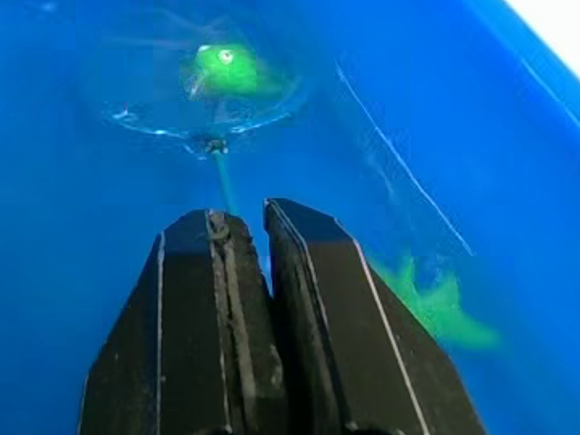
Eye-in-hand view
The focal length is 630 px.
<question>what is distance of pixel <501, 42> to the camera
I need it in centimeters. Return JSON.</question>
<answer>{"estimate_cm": 13.8}</answer>
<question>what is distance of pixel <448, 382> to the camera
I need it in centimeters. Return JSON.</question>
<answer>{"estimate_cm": 6.5}</answer>
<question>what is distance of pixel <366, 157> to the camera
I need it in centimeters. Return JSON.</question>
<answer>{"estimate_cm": 17.9}</answer>
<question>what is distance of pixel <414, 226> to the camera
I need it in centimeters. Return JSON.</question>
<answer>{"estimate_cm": 17.0}</answer>
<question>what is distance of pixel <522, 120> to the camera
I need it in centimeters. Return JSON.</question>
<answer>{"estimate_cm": 14.0}</answer>
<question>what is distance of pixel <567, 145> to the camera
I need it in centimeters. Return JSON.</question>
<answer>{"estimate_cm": 13.3}</answer>
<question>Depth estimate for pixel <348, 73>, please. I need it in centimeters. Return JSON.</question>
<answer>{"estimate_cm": 18.3}</answer>
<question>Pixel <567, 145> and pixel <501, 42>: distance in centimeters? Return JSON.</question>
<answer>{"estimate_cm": 2.5}</answer>
